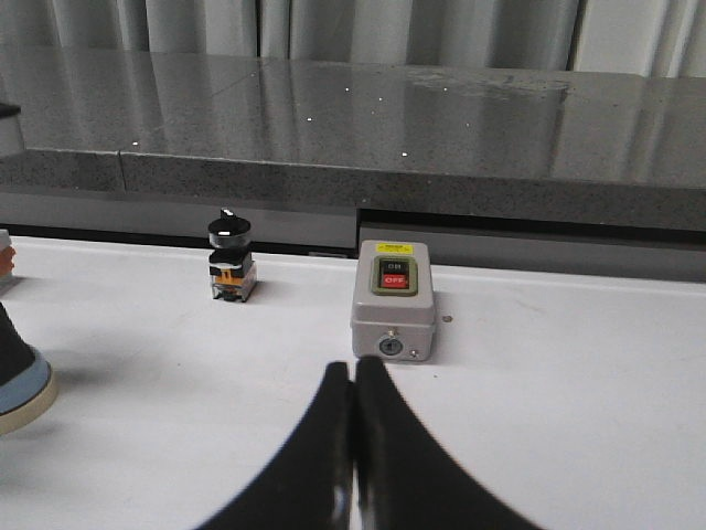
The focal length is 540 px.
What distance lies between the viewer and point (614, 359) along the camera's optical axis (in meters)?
0.38

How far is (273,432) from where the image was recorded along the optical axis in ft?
1.05

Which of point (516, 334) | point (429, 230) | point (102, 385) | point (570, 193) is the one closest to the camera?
point (102, 385)

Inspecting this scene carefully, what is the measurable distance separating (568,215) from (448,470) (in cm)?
42.2

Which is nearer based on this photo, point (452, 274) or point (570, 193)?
point (570, 193)

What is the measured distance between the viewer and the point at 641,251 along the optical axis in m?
0.47

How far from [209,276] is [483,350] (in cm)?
24.8

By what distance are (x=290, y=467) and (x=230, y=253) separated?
0.37 metres

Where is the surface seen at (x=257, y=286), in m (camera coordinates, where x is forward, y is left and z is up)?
(0.469, 0.087, -0.029)

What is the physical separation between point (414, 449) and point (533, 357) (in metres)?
0.33

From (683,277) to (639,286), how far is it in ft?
0.14

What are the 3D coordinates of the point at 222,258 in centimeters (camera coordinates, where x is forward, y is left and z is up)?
(42.9, 10.7, -0.4)

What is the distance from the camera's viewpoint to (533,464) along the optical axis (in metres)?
0.30

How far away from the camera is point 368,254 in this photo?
42.2 cm

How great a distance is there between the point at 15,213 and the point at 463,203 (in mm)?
451

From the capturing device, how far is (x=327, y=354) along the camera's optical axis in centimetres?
38.5

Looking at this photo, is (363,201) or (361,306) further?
(363,201)

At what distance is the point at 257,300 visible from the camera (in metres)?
0.45

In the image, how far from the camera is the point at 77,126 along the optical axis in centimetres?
57.3

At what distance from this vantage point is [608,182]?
0.45m

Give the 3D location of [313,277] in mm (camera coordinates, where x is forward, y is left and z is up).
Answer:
(484, 39, -22)

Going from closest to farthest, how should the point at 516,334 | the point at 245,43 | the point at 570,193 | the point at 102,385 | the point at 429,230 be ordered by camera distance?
the point at 102,385, the point at 516,334, the point at 570,193, the point at 429,230, the point at 245,43

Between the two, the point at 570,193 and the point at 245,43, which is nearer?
the point at 570,193
